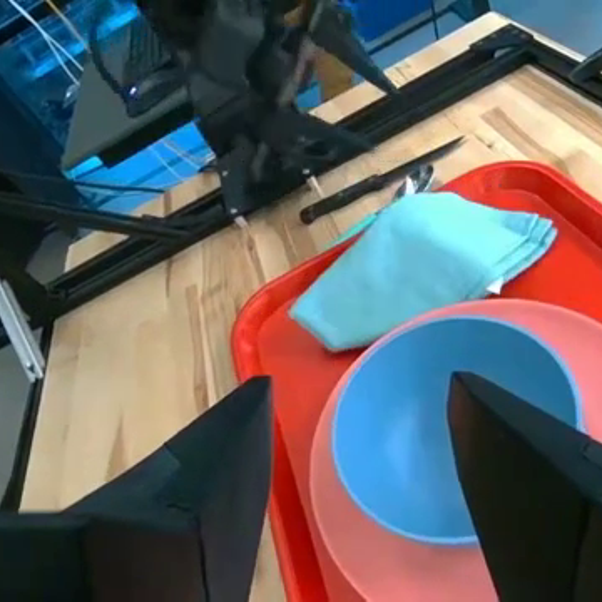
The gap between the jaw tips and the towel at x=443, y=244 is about thirty-nine centimetres.
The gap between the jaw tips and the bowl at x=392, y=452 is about twenty-nine centimetres.
